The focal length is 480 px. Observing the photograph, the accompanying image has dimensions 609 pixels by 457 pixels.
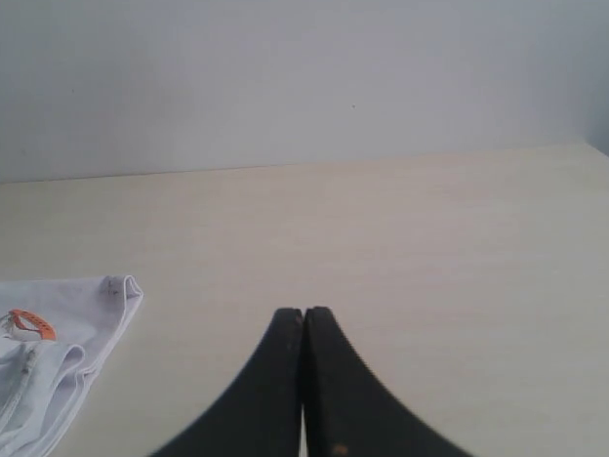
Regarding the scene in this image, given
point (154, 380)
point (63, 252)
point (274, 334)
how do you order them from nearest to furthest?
point (274, 334) < point (154, 380) < point (63, 252)

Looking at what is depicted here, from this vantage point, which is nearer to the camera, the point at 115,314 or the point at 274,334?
the point at 274,334

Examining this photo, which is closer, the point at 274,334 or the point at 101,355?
the point at 274,334

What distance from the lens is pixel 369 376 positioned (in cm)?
8.6

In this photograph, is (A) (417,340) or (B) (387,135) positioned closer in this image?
(A) (417,340)

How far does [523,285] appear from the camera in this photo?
439 mm

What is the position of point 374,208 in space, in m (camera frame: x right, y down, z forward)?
(0.083, -0.024, 0.568)

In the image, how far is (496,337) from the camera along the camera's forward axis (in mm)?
387

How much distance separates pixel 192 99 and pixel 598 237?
0.494m

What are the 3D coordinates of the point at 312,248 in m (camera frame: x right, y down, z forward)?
(0.009, 0.021, 0.502)

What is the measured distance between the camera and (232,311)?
0.421m

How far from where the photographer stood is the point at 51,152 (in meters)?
0.660

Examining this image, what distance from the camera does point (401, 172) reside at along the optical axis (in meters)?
0.651

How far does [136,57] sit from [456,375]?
50.1 centimetres

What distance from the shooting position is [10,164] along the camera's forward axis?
2.193 ft

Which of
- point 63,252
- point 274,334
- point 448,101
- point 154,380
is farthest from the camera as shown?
point 448,101

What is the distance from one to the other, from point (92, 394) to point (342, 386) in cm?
32.6

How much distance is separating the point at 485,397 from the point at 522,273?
15.7 cm

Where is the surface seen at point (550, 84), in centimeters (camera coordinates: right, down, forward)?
(32.1, -18.8, 62.9)

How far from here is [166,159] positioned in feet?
2.212

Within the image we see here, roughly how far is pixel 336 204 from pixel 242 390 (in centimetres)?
50.7

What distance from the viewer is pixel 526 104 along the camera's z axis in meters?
0.645

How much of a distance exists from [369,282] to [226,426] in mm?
387
